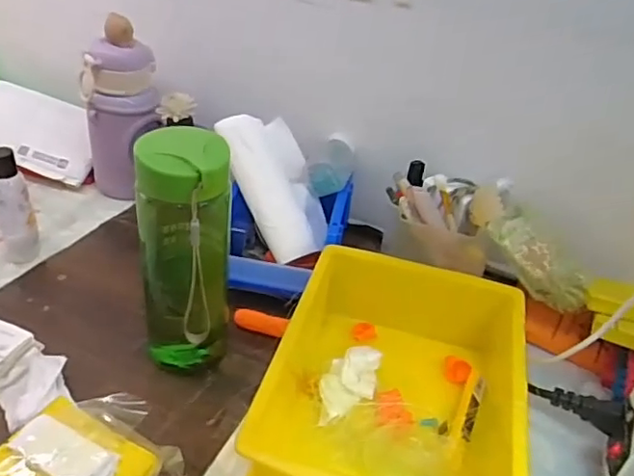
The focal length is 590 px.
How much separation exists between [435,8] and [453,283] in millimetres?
356

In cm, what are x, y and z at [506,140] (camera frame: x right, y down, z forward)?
(19.3, -9.9, 61.5)

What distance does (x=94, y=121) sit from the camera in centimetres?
65.7

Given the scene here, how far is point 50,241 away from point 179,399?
27.1 centimetres

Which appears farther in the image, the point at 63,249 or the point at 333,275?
the point at 63,249

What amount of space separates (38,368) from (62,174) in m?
0.319

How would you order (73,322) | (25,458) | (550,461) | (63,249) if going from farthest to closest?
(63,249), (73,322), (550,461), (25,458)

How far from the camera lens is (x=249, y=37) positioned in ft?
2.563

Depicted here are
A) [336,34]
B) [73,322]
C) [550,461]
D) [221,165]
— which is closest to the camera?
[221,165]

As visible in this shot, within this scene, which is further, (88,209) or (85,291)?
(88,209)

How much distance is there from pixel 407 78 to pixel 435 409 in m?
0.418

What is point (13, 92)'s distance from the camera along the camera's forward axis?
0.754 m

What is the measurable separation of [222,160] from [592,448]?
35.9 cm

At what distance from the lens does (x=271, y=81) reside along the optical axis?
807 millimetres

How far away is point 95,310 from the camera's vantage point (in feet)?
1.796

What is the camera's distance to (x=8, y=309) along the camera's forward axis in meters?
0.535

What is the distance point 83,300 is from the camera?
55.9 cm

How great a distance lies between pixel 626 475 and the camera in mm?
396

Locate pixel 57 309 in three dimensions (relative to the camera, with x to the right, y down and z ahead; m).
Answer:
(-0.247, 0.068, 0.544)

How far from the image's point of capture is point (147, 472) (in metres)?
0.321

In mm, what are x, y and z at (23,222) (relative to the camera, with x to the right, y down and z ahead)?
(-298, -16, 583)

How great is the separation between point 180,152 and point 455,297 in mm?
275

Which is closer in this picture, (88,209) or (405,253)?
(405,253)
